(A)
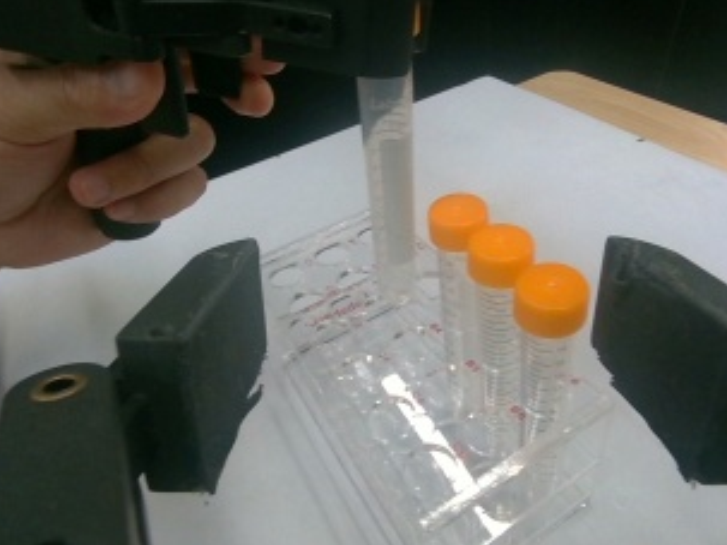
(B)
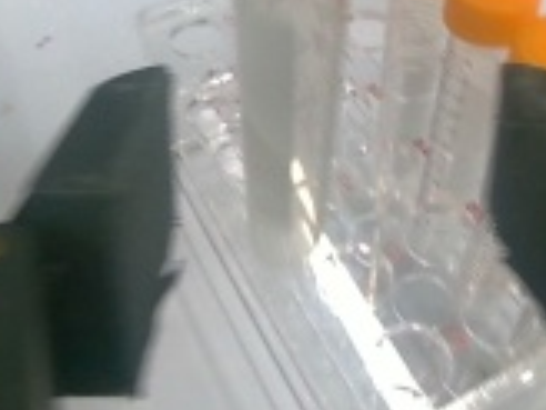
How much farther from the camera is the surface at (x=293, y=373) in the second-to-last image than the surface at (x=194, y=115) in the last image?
7.9 centimeters.
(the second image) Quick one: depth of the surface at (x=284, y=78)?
About 10.1 centimeters.
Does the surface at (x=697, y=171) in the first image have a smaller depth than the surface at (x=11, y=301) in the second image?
No.
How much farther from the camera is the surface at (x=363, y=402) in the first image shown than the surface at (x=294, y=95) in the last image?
9.0 centimeters.
